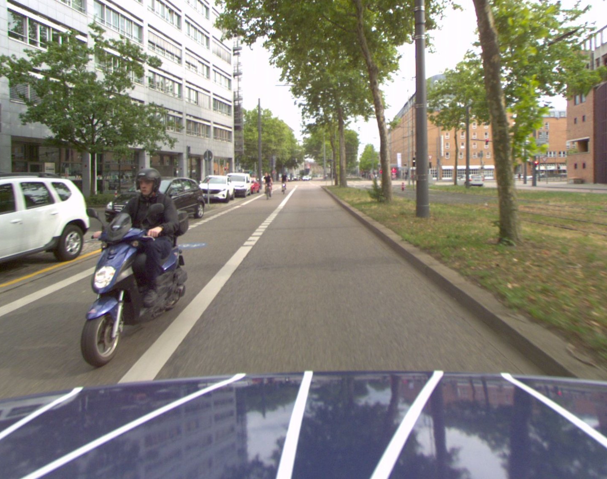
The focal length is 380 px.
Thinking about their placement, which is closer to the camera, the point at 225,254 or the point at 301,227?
the point at 225,254

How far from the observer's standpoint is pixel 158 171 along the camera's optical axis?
36.6 metres

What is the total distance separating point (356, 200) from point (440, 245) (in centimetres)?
1240

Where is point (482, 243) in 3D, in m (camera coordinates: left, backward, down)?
(-3.45, -7.42, 0.05)

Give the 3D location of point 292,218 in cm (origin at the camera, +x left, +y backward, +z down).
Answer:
(42, -1490, -84)

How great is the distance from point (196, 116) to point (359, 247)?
34057 millimetres

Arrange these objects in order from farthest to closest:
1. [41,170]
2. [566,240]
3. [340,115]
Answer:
[340,115] → [41,170] → [566,240]

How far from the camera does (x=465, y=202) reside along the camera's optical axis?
1987 cm

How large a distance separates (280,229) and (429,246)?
556 centimetres

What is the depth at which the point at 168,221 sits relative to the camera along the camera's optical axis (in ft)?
13.5

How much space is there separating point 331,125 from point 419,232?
1168 inches

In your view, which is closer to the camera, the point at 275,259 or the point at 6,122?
the point at 275,259

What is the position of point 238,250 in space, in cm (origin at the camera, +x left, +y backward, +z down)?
(145, -878, 21)

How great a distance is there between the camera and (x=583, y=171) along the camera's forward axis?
52461mm

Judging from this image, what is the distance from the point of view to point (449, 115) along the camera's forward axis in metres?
38.3

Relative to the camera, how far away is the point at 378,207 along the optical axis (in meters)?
15.5

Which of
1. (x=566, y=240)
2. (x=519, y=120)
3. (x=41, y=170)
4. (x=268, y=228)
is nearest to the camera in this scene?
(x=519, y=120)

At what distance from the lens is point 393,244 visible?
8.05 metres

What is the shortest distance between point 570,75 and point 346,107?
1900cm

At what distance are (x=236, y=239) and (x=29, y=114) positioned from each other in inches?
571

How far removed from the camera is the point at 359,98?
36.9m

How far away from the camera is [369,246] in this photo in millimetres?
8675

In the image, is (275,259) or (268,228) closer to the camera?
(275,259)
